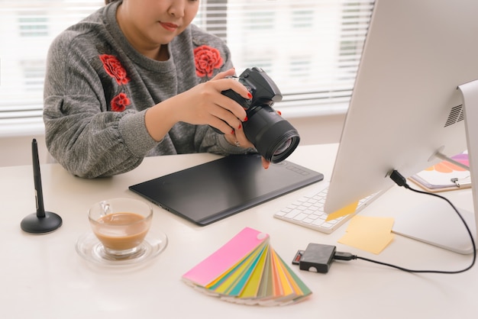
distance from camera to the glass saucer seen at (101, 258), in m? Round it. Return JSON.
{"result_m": 1.3}
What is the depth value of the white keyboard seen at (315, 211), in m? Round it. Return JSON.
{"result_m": 1.5}
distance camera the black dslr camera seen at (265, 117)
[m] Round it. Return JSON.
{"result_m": 1.4}
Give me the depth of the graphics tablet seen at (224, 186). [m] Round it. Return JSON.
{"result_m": 1.6}
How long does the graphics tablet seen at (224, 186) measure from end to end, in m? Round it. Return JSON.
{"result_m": 0.4}
